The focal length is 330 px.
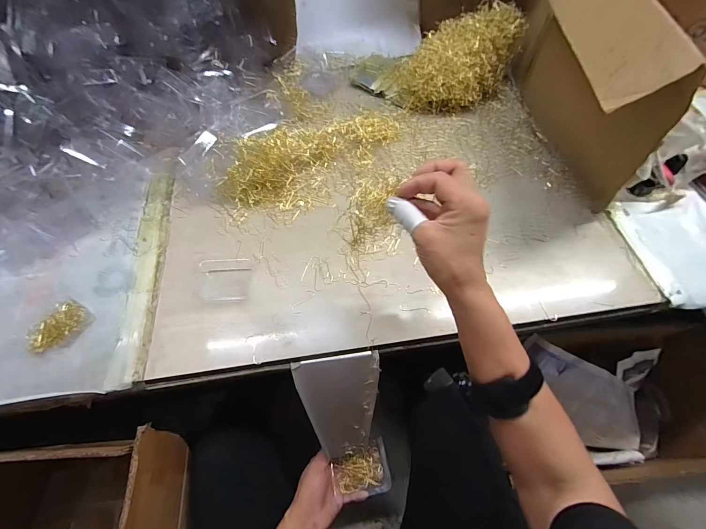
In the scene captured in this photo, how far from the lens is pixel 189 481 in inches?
19.63

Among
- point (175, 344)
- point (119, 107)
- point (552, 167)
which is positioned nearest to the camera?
point (175, 344)

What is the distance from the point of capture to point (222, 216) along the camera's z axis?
547mm

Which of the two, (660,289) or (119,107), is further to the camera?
(119,107)

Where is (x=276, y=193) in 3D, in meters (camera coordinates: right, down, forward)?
(-0.133, -0.124, 0.569)

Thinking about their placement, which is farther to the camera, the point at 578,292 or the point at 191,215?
the point at 191,215

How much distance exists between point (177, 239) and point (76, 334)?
181mm

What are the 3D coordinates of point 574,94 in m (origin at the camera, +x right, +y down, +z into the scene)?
(0.405, -0.310, 0.598)

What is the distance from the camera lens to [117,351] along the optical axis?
0.43 metres

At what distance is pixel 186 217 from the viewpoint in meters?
0.55

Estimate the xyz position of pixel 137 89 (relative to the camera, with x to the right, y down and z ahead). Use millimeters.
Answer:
(-367, -298, 558)

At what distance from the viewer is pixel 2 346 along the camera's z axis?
42.7cm

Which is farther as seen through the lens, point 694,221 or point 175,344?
point 694,221

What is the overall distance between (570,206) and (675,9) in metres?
0.58

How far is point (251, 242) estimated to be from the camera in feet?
1.72

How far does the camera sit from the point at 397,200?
1.030ft

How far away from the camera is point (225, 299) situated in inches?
18.48

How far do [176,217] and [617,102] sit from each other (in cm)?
64.5

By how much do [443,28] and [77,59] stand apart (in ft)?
2.09

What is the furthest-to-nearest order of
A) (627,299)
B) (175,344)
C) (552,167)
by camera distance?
1. (552,167)
2. (627,299)
3. (175,344)

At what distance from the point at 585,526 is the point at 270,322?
0.38 metres

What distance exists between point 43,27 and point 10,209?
267mm

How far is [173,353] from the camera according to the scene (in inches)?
17.02
